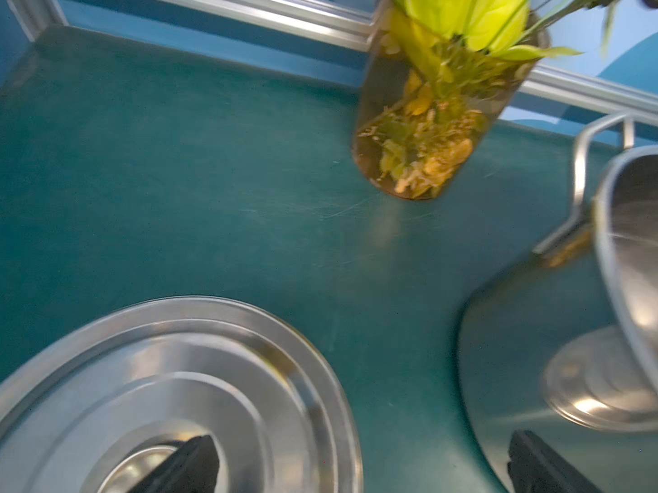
**Do you see a flat round steel lid anywhere? Yes or no?**
Yes.

**From the camera, how far is pixel (319,39)?**
Roughly 37.6 cm.

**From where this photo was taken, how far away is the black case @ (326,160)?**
I don't see any black case in this image.

